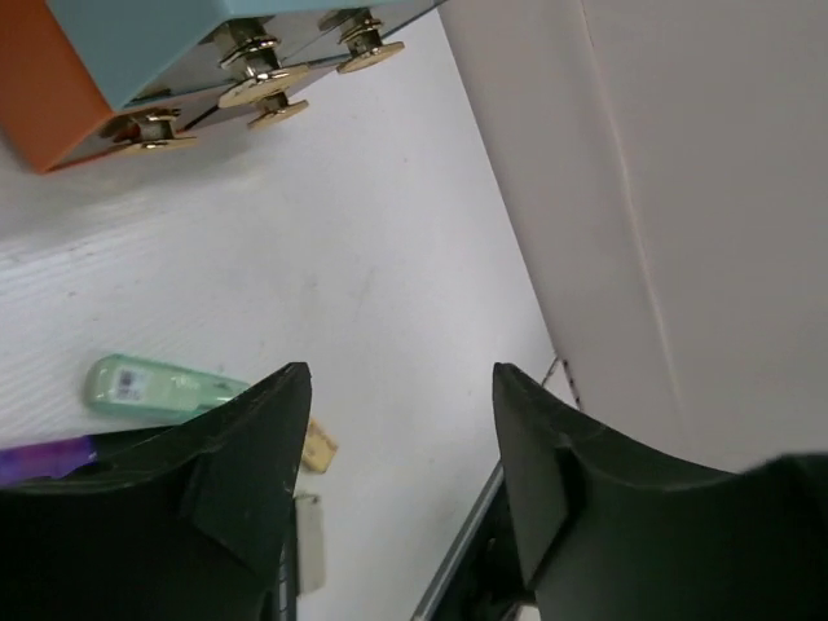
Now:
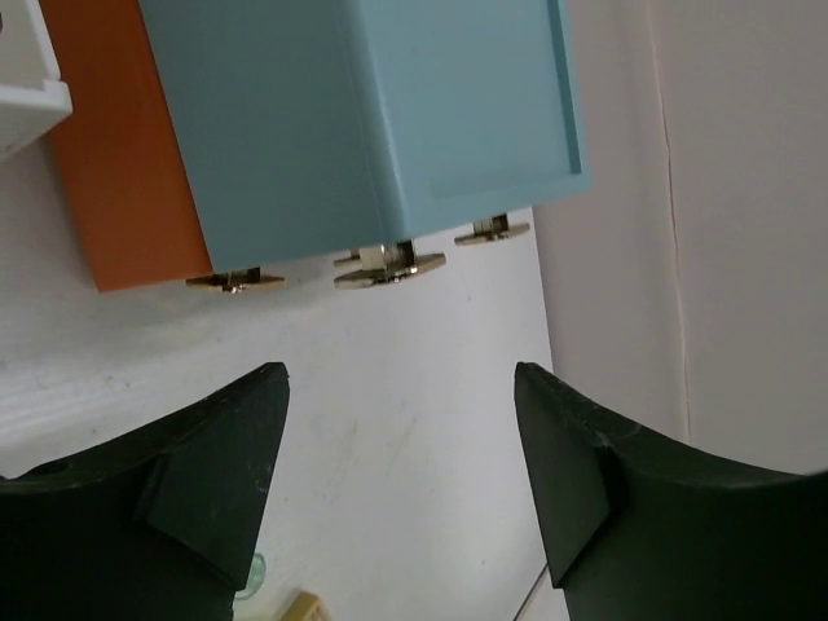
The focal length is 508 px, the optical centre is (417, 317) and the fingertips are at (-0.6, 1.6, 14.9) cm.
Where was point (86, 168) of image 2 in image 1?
out of view
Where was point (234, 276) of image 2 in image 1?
[149, 134]
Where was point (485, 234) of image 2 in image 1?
[359, 54]
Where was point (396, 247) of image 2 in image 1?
[253, 44]
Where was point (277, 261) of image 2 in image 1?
[152, 72]
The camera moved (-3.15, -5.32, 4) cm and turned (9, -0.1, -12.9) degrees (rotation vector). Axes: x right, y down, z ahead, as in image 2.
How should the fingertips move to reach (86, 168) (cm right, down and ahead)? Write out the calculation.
In image 1: out of view, so can't triangulate
Estimated depth ≈ 16.9 cm
Right of the camera ≈ -11.2 cm
Down from the camera ≈ -5.0 cm
Offset = (right, down, depth) − fingertips = (-11.2, -5.0, 16.9) − (-0.6, 1.6, 14.9) = (-10.6, -6.6, 2.0) cm
Is that point where the fingertips would close? no
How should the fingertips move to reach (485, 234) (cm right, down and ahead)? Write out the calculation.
In image 1: (359, 54)
Lens distortion: small
Without the rotation = (359, 54) rotated by (-9, 0.1, 12.9) degrees = (411, 142)
Parallax in y = 142 − 234 = -92 px
Pixels from centre = 142 − 317 = -175 px
Depth = (focal length × move down − pixels from centre × move ahead) / parallax = (508 × (-5.32) − (-175) × 4) / (-92) = (-2702.56 − (-700)) / (-92) = -2002.56 / (-92) = 21.8 cm
Right of the camera = (x − centre x) × depth / focal length = (485 − 417) × 21.8 / 508 = 2.9 cm
Down from the camera = (y − centre y) × depth / focal length = (234 − 317) × 21.8 / 508 = -3.6 cm
Offset = (right, down, depth) − fingertips = (2.9, -3.6, 21.8) − (-0.6, 1.6, 14.9) = (3.5, -5.2, 6.9) cm
Is that point where the fingertips would close? no
